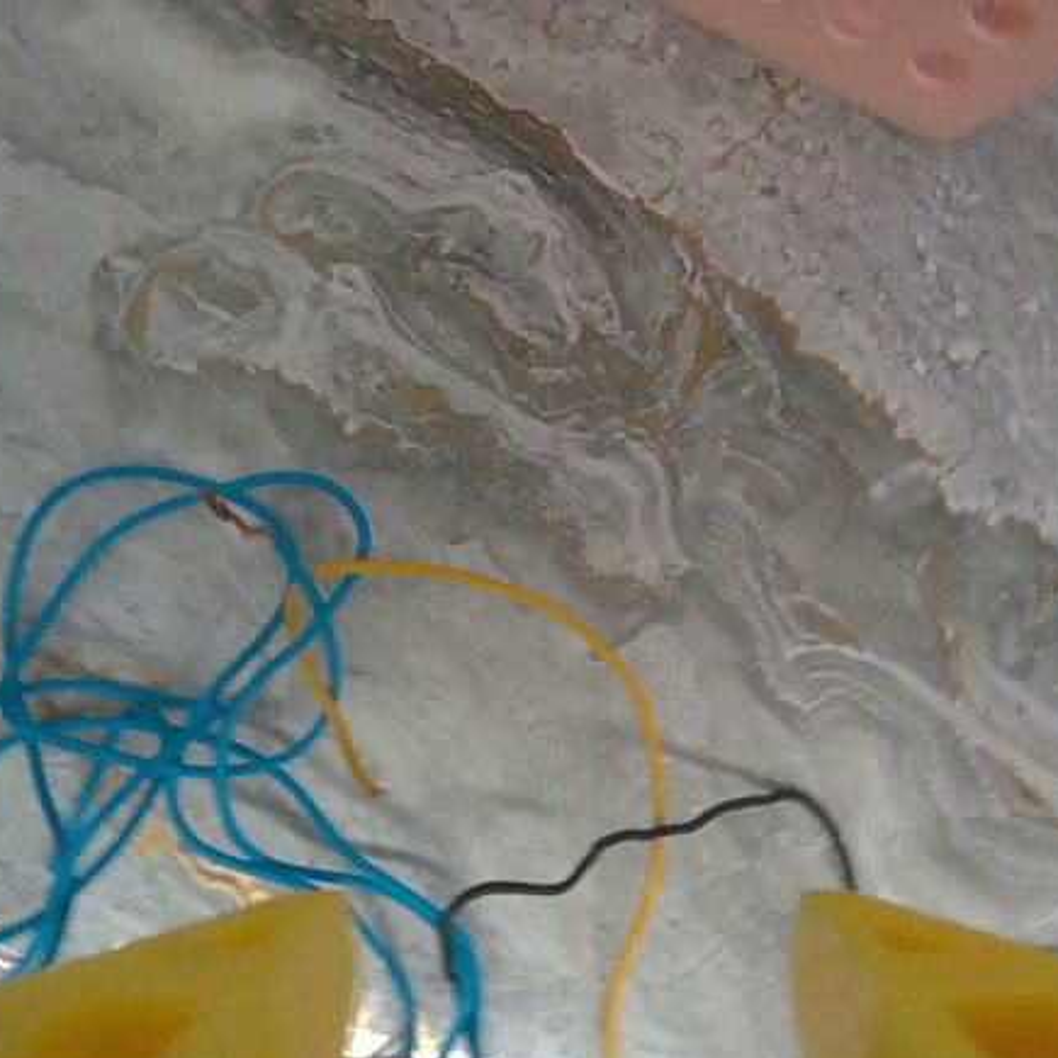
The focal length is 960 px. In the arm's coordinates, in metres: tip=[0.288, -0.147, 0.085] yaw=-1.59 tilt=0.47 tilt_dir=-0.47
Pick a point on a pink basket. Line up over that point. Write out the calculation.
Pink basket: pixel (961, 49)
Where the gripper would land: (482, 780)
Offset right in the picture ≈ 0.066 m
Offset up in the picture ≈ 0.111 m
Picture right, in the arm's axes = (cos(yaw), sin(yaw)) = (cos(-1.59), sin(-1.59)) = (-0.019, -1.000)
Picture up, in the arm's axes = (-sin(yaw), cos(yaw)) = (1.000, -0.019)
Move = offset right * picture right + offset up * picture up = 0.066 * (-0.019, -1.000) + 0.111 * (1.000, -0.019) = (0.110, -0.068) m
New position = tip + move = (0.288, -0.147) + (0.110, -0.068) = (0.398, -0.215) m
Distance to move = sqrt(0.110^2 + (-0.068)^2) = 0.129 m
Lined up before the move (within 0.02 m)? 0.129 >= 0.02, so no
